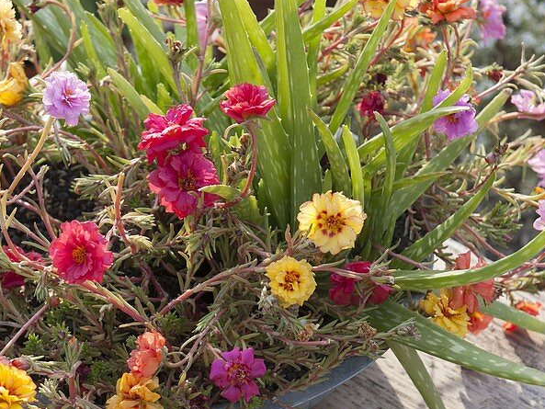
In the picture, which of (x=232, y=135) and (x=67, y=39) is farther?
(x=67, y=39)

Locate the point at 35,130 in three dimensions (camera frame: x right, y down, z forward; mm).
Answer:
(-245, -76, 1013)

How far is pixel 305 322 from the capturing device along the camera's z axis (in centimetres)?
82

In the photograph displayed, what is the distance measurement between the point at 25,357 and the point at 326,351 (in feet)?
0.89

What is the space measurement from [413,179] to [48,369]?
37 cm

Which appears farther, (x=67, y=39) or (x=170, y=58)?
(x=67, y=39)

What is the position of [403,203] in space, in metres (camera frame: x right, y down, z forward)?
(0.12, 0.00, 0.96)

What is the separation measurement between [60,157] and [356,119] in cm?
33

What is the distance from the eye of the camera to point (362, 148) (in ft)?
3.09

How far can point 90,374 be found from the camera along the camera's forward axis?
0.90m

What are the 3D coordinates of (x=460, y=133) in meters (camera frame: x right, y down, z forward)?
(0.18, -0.07, 0.95)

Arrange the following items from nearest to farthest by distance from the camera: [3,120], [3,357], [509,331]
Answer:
1. [3,357]
2. [3,120]
3. [509,331]

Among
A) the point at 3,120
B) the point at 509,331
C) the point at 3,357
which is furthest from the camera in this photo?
the point at 509,331

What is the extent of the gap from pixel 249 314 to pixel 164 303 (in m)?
0.08

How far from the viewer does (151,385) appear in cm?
81

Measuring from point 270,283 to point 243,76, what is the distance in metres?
0.22

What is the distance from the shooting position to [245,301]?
0.88 metres

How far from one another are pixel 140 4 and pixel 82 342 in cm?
37

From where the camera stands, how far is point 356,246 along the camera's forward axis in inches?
39.1

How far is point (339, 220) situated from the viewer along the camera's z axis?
805 mm

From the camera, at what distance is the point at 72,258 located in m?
0.77

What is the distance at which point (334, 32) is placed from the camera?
109 centimetres

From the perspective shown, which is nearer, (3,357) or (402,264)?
(3,357)
